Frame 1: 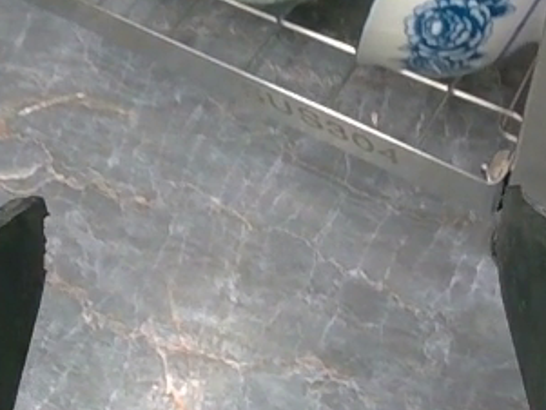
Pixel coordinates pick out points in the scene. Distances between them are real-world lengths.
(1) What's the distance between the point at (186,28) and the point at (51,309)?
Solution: 5.7 in
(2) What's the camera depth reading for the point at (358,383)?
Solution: 11.9 in
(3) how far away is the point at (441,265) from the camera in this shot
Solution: 12.3 in
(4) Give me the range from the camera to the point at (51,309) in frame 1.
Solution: 13.4 in
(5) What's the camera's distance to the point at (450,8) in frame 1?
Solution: 8.7 in
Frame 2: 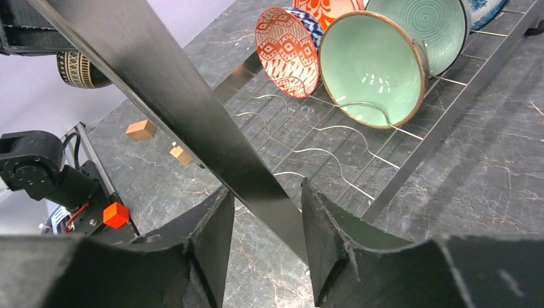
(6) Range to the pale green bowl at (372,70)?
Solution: 11.3 in
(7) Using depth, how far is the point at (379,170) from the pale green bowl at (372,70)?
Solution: 4.3 in
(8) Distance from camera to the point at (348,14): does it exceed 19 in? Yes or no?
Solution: no
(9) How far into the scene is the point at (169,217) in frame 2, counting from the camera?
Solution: 15.7 in
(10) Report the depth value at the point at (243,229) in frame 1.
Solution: 13.2 in
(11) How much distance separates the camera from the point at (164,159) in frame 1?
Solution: 13.9 in
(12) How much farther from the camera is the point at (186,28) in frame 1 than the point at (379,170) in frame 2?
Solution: 2.6 in
